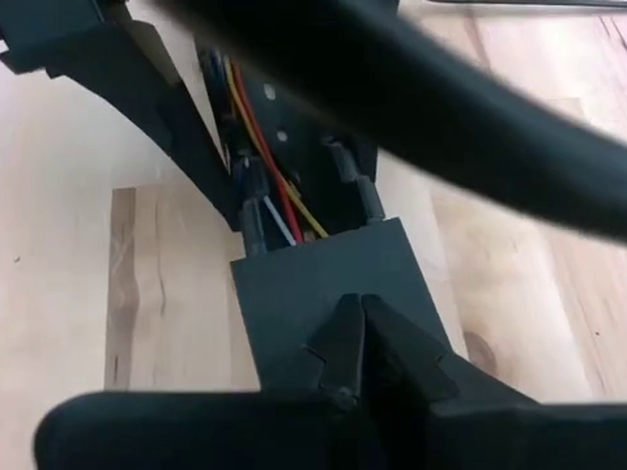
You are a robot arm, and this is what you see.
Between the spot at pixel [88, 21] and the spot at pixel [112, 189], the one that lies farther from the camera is the spot at pixel [112, 189].
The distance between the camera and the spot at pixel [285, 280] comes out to 10.7cm.
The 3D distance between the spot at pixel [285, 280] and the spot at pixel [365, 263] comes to 2.1cm.
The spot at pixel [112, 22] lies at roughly 9.6cm from the camera.
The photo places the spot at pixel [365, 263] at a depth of 10.8cm.
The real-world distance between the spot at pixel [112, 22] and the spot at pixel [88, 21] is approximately 0.5cm.
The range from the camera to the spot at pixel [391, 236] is 11.1cm.
